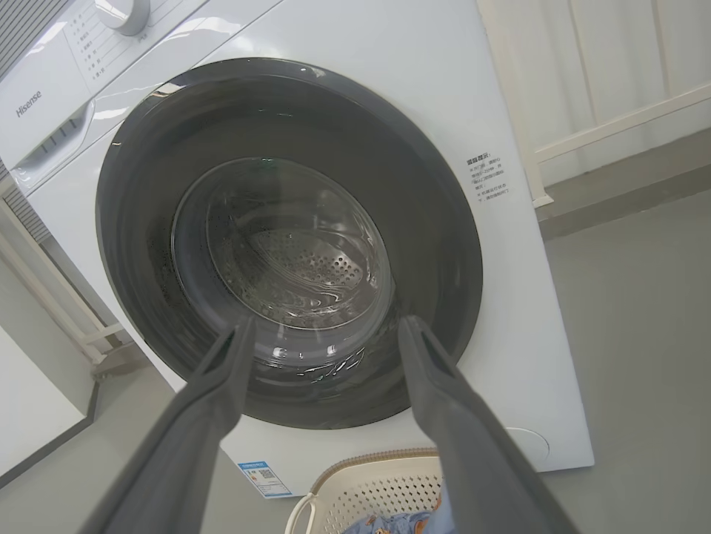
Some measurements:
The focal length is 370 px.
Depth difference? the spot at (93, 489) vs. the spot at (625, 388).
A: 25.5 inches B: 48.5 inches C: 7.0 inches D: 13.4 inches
D
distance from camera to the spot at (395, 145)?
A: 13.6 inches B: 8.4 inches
A
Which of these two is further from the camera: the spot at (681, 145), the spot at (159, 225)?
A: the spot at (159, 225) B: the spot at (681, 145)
B
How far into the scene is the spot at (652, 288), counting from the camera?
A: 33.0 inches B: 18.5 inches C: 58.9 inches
A
